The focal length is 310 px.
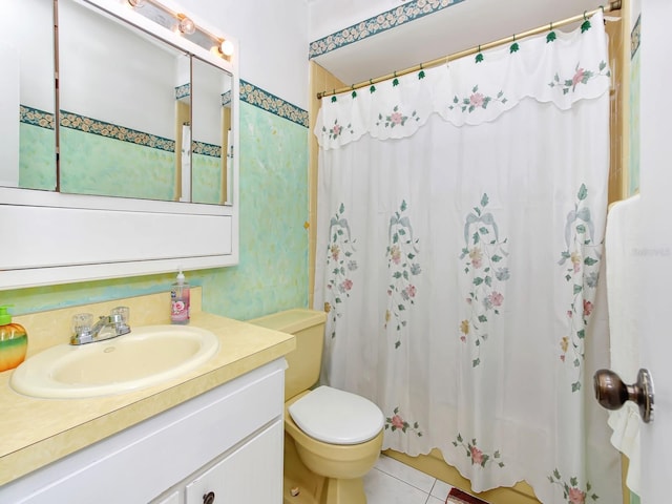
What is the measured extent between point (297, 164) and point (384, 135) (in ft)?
1.68

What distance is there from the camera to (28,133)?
0.90 meters

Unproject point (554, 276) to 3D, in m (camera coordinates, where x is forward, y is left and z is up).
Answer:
(1.25, -0.87, -0.10)

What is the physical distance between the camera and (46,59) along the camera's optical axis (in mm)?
925

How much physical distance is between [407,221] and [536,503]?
136 centimetres

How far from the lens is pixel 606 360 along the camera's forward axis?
121cm

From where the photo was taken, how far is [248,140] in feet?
4.95

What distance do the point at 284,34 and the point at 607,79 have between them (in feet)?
4.84

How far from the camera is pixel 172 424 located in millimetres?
722

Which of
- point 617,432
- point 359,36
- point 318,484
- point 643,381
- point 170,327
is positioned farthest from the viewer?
point 359,36

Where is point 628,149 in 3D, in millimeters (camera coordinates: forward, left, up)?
(1101, -1027, 359)

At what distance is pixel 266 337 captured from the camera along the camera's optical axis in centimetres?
104

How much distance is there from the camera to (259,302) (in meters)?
1.61

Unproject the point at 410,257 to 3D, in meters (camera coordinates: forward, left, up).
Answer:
(1.58, -0.37, -0.03)

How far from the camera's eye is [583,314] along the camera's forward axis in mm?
1201

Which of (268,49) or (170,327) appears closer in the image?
(170,327)

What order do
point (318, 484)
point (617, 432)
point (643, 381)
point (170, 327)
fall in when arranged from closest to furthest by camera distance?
point (643, 381) < point (617, 432) < point (170, 327) < point (318, 484)

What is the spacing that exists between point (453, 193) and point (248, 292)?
3.58ft

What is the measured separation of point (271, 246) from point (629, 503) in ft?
5.74

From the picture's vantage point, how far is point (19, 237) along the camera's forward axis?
2.78 ft

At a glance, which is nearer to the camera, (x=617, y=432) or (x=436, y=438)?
(x=617, y=432)

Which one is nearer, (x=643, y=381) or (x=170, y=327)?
(x=643, y=381)

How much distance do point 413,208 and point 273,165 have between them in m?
0.76
